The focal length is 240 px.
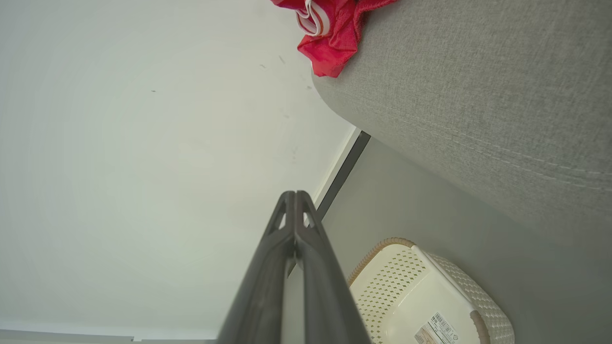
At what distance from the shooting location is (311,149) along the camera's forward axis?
2.359ft

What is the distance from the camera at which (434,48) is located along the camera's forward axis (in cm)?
18.7

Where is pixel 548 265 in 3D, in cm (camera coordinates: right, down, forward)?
(35.6, 13.6, 32.3)

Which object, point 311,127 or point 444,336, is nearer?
point 444,336

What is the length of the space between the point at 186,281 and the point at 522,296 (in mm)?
919

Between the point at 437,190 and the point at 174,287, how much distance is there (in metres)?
0.896

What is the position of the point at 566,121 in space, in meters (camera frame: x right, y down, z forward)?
(0.129, -0.026, 0.114)

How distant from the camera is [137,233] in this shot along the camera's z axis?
68.4 cm

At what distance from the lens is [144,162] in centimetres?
60.8

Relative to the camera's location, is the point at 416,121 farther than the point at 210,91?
No

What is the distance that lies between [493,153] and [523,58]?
0.057m

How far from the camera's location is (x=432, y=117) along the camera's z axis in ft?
0.642

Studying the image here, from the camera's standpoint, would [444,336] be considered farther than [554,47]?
Yes

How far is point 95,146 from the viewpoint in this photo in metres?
0.559

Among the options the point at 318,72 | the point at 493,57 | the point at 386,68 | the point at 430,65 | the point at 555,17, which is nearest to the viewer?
the point at 555,17

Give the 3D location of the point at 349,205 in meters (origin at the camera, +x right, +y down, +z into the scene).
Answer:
(0.140, 0.108, 0.768)

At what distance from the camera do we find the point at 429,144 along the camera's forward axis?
0.214 meters

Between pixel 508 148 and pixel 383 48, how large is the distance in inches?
6.12

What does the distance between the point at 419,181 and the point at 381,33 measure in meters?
0.404

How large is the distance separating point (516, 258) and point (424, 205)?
0.198 m

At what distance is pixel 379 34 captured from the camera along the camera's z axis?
9.91 inches

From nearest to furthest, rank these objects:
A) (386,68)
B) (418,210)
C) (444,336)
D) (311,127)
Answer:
(386,68) → (444,336) → (418,210) → (311,127)

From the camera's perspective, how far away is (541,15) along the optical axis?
12.2 centimetres
